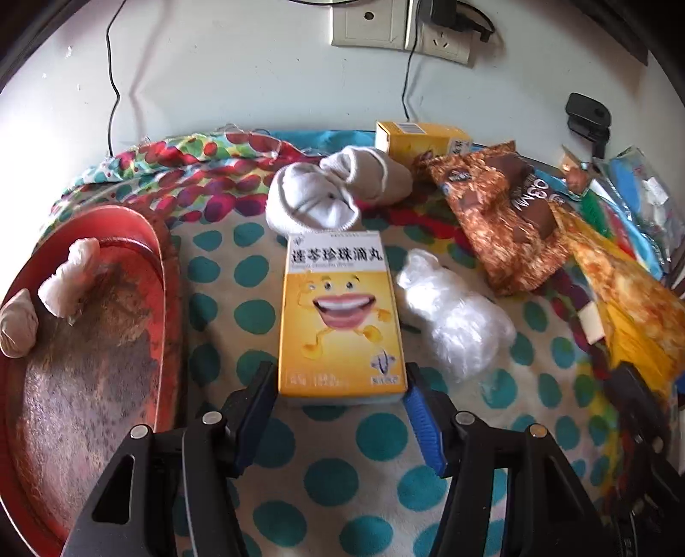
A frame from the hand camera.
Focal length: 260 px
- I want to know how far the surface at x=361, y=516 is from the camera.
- 8.9 centimeters
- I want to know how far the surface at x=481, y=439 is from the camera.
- 6.2 centimeters
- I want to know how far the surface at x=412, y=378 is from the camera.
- 10.0 centimeters
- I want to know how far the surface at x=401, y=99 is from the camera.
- 25.6 centimeters
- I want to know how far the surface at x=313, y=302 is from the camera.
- 11.5 centimeters
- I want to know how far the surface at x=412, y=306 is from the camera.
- 11.8 centimeters
